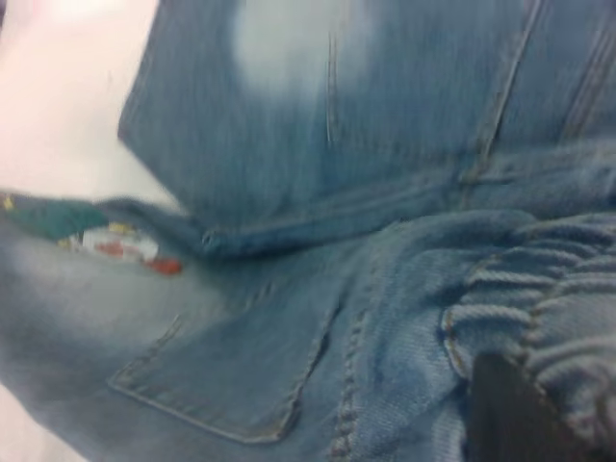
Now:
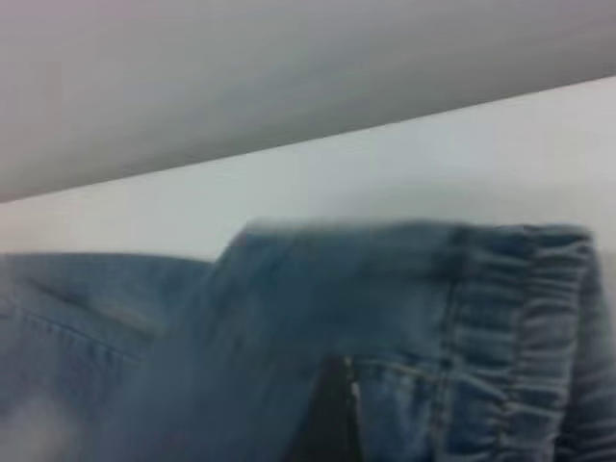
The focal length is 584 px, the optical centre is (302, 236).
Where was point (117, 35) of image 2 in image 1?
out of view
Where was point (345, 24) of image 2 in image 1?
out of view
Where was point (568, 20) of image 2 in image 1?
out of view
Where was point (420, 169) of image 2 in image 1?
out of view
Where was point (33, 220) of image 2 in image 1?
out of view
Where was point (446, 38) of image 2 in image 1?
out of view
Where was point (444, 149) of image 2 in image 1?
out of view
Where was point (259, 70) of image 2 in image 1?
out of view
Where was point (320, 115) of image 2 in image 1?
out of view
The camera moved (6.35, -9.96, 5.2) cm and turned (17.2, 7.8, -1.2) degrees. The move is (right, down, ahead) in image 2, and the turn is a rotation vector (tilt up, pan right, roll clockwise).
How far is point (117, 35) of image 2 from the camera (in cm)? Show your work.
Match in image 1: out of view, so can't triangulate
Depth by eye: about 41.4 cm
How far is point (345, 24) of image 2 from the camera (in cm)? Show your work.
Match in image 1: out of view, so can't triangulate
Depth by eye: about 37.8 cm
